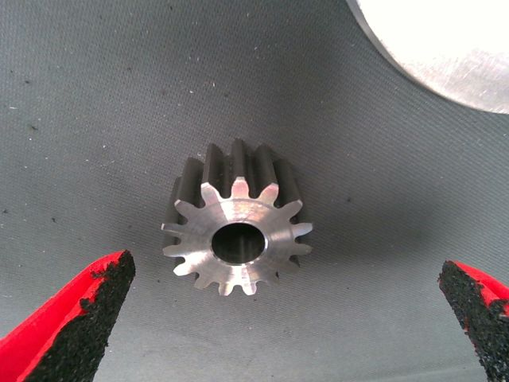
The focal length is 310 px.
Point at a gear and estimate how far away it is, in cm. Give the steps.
Position in the image: (221, 243)
Edge pixels: (166, 244), (298, 194)
Size in the image = sqrt((298 - 166)**2 + (244 - 194)**2) = 141 px
True size ~ 3.9 cm
Depth = focal length * true size / size in the image = 310 * 3.9 / 141 = 8.6 cm
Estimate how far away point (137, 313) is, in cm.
13.3
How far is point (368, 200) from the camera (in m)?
0.11
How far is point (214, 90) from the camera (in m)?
0.09
